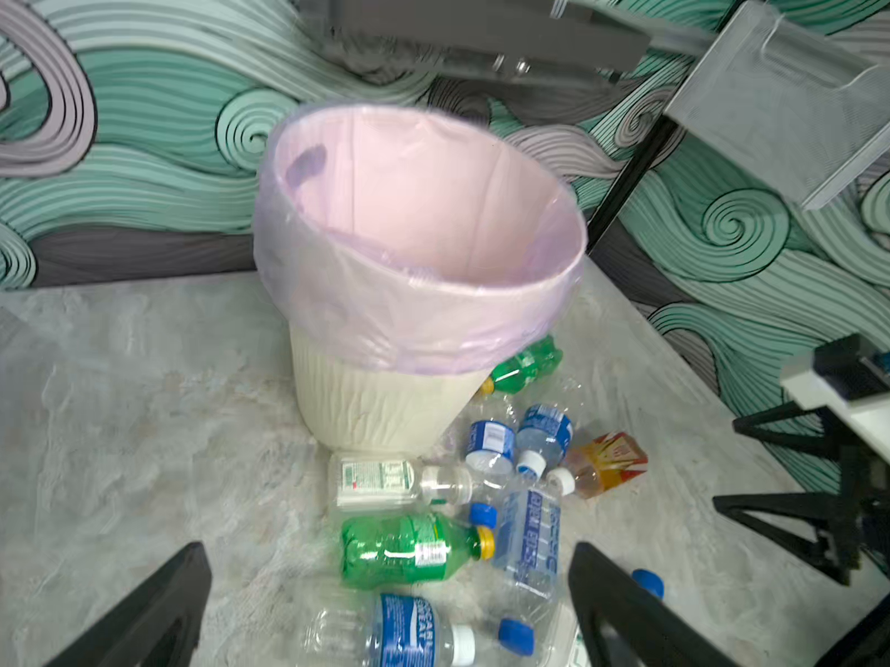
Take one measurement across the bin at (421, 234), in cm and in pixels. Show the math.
Actual size ≈ 23.9 cm
Edge pixels: (259, 270), (570, 290)
Size in pixels = sqrt((570 - 259)^2 + (290 - 270)^2) = 312 px
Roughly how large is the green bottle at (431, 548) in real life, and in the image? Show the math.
Actual size ≈ 15.8 cm
Edge pixels: (343, 554), (494, 544)
Size in pixels = sqrt((494 - 343)^2 + (554 - 544)^2) = 151 px
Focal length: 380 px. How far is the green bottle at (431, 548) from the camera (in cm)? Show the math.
Depth = focal length * actual size / size in pixels = 380 * 15.8 / 151 = 39.8 cm
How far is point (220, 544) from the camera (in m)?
0.383
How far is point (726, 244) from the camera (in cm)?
68.6
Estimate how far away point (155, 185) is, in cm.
51.4
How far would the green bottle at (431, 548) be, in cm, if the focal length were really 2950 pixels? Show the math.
Depth = focal length * actual size / size in pixels = 2950 * 15.8 / 151 = 308.7 cm
